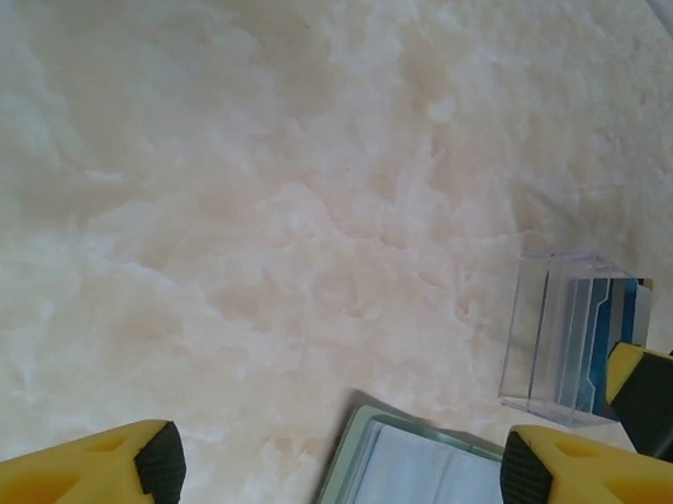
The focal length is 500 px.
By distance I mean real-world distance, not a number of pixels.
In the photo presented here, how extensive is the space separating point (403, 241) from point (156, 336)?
14.5 centimetres

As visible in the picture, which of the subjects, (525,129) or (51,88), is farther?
(525,129)

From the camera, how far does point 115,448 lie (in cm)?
7.7

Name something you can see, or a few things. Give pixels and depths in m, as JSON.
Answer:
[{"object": "table", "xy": [245, 324], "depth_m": 0.232}, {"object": "box wall", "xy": [562, 338], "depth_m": 0.382}]

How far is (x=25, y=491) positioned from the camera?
0.070 meters

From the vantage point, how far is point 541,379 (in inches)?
14.50

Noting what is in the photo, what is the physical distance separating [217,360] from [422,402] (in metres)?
0.136

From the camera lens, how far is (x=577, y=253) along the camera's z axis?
1.289 ft

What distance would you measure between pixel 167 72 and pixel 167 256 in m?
0.077

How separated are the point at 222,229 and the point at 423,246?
0.411 feet

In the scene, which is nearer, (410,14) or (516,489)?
(516,489)

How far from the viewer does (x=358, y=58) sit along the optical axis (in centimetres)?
26.7

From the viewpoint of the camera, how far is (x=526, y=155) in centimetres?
35.3

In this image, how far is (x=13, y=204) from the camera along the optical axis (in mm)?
179

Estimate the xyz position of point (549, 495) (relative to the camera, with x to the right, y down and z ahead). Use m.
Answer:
(0.032, 0.037, 0.073)

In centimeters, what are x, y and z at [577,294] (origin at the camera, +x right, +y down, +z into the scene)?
(18.2, 3.2, 37.3)

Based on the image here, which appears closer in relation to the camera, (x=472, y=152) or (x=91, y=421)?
(x=91, y=421)

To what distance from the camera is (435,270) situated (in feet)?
0.991
